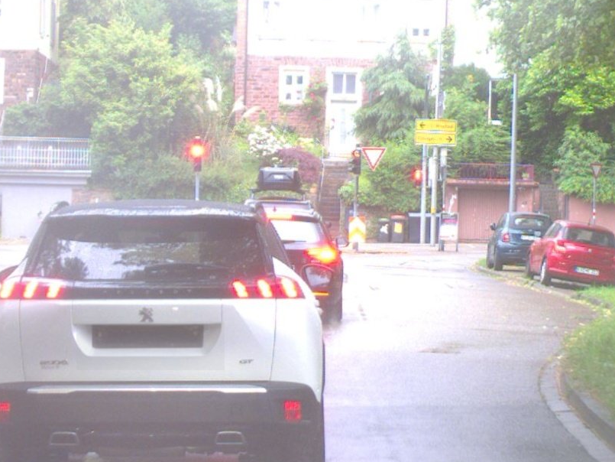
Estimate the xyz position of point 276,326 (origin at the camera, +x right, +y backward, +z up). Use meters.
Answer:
(-0.14, -12.45, -0.45)

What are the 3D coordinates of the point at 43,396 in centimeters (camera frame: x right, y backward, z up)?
(-125, -1243, -78)

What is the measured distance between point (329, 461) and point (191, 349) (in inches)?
33.2

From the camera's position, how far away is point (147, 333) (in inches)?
489

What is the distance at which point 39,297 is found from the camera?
12.5 m

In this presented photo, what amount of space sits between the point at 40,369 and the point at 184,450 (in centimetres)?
79

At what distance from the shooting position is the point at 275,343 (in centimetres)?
1246

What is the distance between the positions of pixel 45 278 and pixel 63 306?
0.52 ft

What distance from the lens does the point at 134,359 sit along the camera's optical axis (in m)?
12.4

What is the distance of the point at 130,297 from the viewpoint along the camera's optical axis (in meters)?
12.5

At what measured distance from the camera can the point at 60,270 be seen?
494 inches

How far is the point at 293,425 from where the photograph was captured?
12.5 m

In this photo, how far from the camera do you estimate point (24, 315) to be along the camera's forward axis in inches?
491

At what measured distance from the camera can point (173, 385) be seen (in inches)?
488

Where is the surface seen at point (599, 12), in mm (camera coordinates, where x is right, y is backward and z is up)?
(5822, -52190, 4329)
